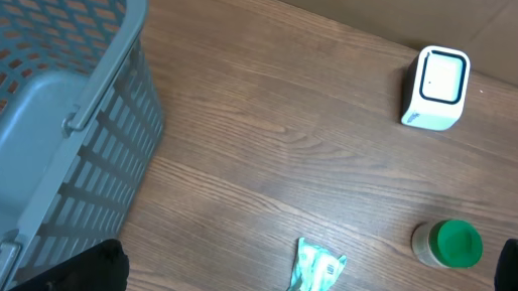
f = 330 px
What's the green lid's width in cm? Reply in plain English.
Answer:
Side to side, the width of the green lid is about 7.3cm.
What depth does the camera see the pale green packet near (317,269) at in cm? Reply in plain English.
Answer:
The depth at the pale green packet near (317,269) is 47.5cm.
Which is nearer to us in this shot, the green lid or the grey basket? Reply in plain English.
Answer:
Of the green lid and the grey basket, the camera is closer to the green lid.
